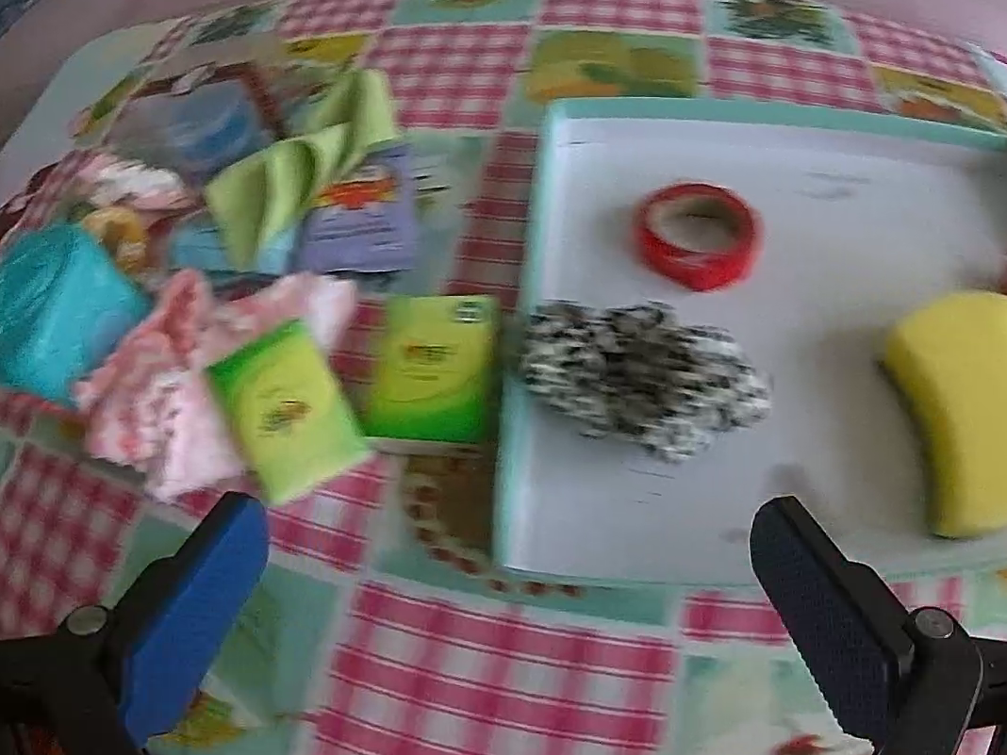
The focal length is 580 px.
**When the yellow sponge at 976,408 is spotted after the red tape roll at 698,234 during a straight side-to-side glance across the photo, toward which side, right or left, is the glance moving?
A) left B) right**
B) right

**If the yellow sponge at 976,408 were slid sideways to the nearer side edge of the photo, which edge would it reach, left or right?
A) left B) right**
B) right

**Which side of the teal wipes pack at 52,314 needs a block so the red tape roll at 698,234 can't slide sideways into it, left or right, from the camera's view?
A) right B) left**
A) right

**Taking x to grow rightward, would the offset dx = x_object - x_centre for the green cloth at 297,172 be negative or positive?
A) negative B) positive**
A) negative

**Suppose a lens blur is added that grows stronger with distance from the camera. Which of the yellow sponge at 976,408 or the red tape roll at 698,234 would be more blurred?
A) the red tape roll B) the yellow sponge**
A) the red tape roll

**Turning the image 90 degrees clockwise, in which half would the teal wipes pack at 52,314 land, bottom or top?
A) top B) bottom**
A) top

